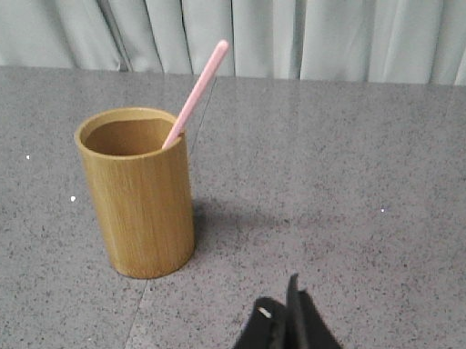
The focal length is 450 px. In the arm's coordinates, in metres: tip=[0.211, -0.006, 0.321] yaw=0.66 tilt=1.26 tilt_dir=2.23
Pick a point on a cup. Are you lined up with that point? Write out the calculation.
Cup: at (137, 181)
Going straight down, the gripper lands: below the image
Offset right in the image ≈ -0.106 m
Offset up in the image ≈ 0.204 m
Image right, in the arm's axes = (cos(yaw), sin(yaw)) = (cos(0.66), sin(0.66)) = (0.790, 0.613)
Image up, in the arm's axes = (-sin(yaw), cos(yaw)) = (-0.613, 0.790)
Move = offset right × image right + offset up × image up = -0.106 × (0.790, 0.613) + 0.204 × (-0.613, 0.790) = (-0.209, 0.096) m
New position = tip + move = (0.211, -0.006) + (-0.209, 0.096) = (0.002, 0.090) m
Distance to move = √((-0.209)² + 0.096²) = 0.230 m
Lined up (within 0.02 m)? 0.230 ≥ 0.02, so no
